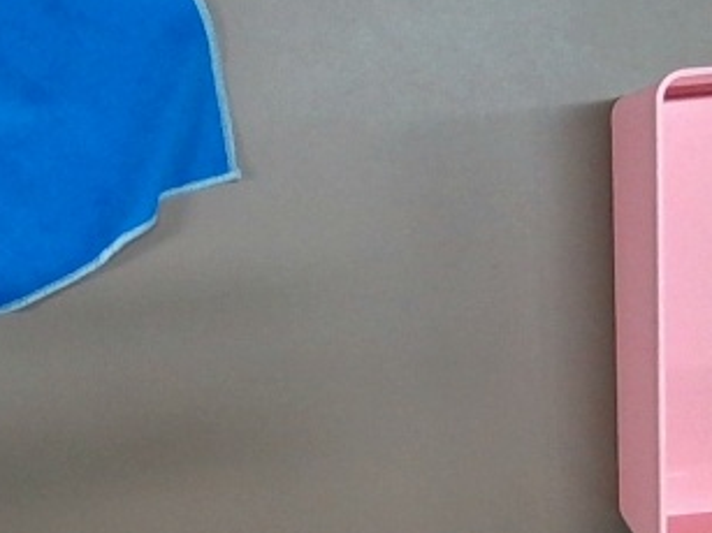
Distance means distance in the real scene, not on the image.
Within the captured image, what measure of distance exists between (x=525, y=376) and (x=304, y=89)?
9.88 inches

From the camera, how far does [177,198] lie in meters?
0.610

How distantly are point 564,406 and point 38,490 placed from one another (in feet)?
1.267

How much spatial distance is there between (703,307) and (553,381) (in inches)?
4.48

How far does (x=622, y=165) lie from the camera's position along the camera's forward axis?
1.983 feet

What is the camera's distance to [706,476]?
0.659 m

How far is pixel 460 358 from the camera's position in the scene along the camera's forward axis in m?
0.638

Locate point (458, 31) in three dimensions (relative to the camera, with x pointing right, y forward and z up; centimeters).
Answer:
(6.5, 61.0, 15.2)

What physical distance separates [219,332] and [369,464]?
0.476 feet

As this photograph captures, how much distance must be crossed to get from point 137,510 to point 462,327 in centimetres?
27.0

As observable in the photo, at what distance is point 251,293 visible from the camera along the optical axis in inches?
24.50

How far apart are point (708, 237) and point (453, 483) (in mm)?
244

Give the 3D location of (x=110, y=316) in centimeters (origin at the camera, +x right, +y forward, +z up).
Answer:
(-17.2, 61.7, -3.5)

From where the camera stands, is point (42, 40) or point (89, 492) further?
point (89, 492)

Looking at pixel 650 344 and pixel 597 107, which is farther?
pixel 597 107

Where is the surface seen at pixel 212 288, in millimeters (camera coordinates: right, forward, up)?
(-100, 620, -16)

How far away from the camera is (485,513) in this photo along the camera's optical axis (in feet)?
2.149

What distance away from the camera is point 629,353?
0.610 meters

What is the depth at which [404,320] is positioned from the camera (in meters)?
0.632

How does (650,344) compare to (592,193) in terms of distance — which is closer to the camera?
(650,344)

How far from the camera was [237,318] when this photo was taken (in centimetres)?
62.4
